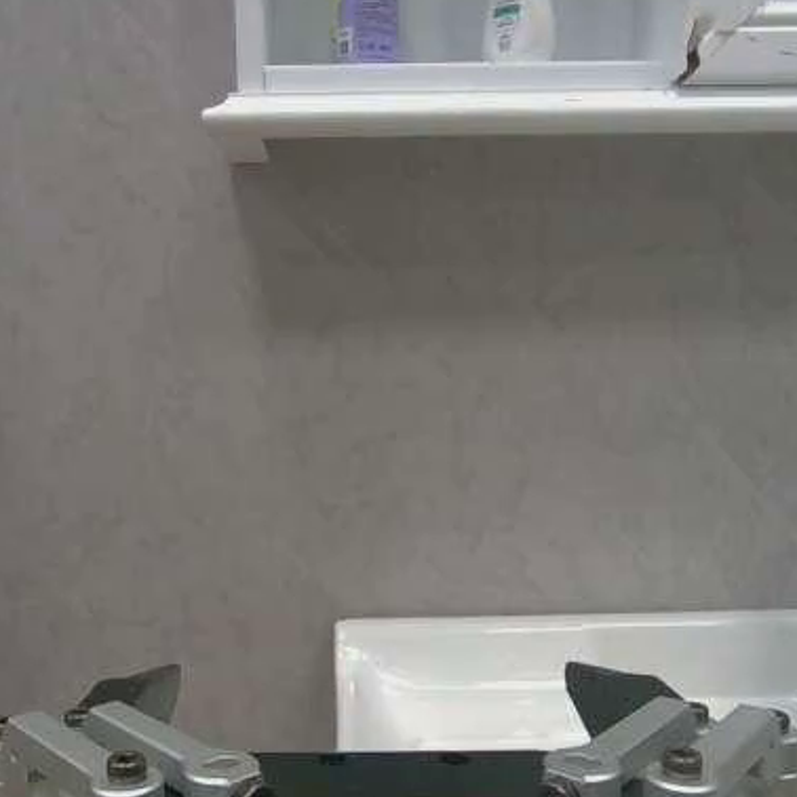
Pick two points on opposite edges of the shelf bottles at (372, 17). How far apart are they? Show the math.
Physical span ≈ 3.9 cm
Endpoints: (340, 17), (399, 17)
Apparent span = 399 − 340 = 59 px
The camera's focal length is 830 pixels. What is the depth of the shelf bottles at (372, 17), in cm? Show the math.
Distance from the camera = focal length × physical span ÷ apparent span = 830 × 3.9 ÷ 59 = 54.9 cm
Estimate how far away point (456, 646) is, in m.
0.679
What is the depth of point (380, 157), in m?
0.624
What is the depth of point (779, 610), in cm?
70.1
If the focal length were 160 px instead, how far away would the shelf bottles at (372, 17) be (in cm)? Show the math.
Distance from the camera = focal length × physical span ÷ apparent span = 160 × 3.9 ÷ 59 = 10.6 cm
